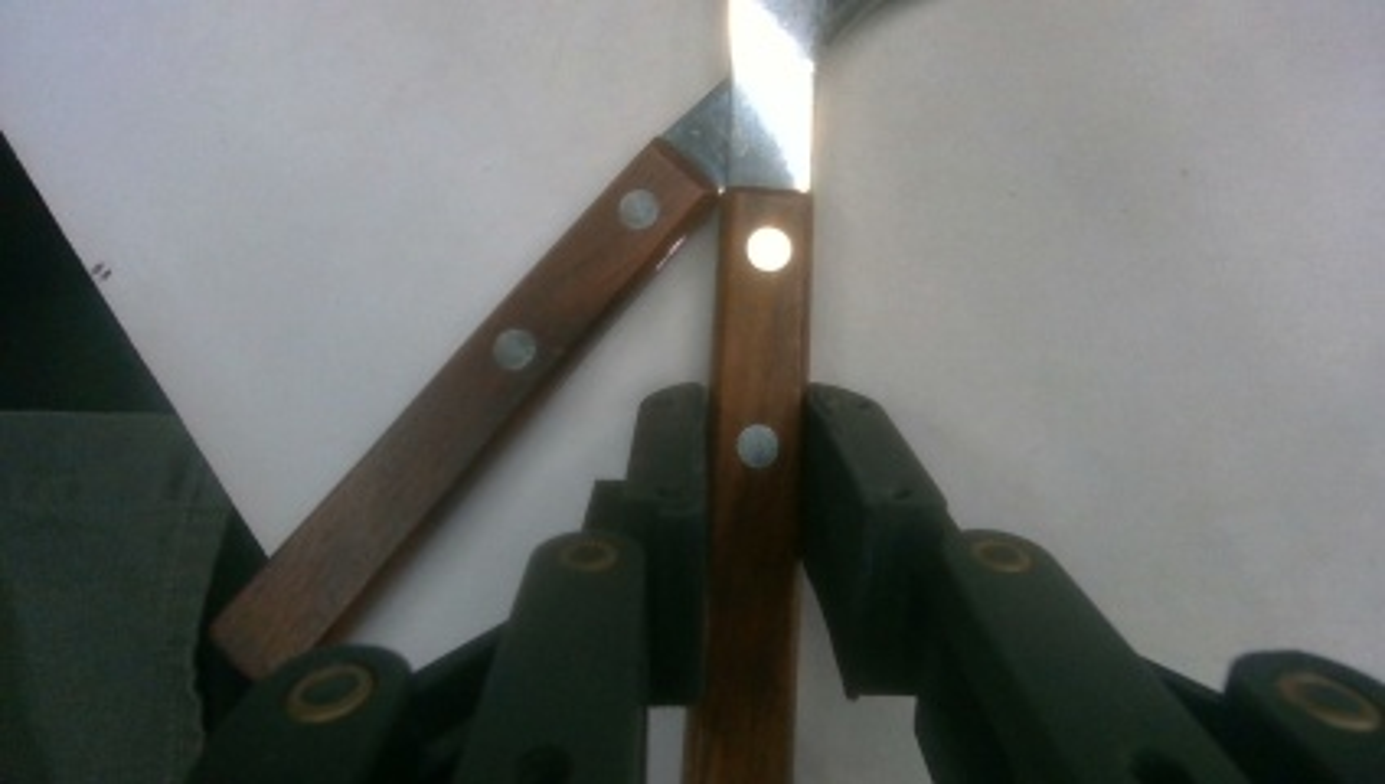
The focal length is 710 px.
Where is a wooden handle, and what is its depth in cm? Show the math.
Location: (507, 367)
Endpoints: (234, 663), (690, 167)
Size in the image = √((690 - 234)² + (663 - 167)²) = 674 px
Real size ≈ 9.4 cm
Depth = focal length · real size / size in the image = 710 · 9.4 / 674 = 9.9 cm
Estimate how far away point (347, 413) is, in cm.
11.4
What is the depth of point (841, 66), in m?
0.112
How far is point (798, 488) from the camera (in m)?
0.089
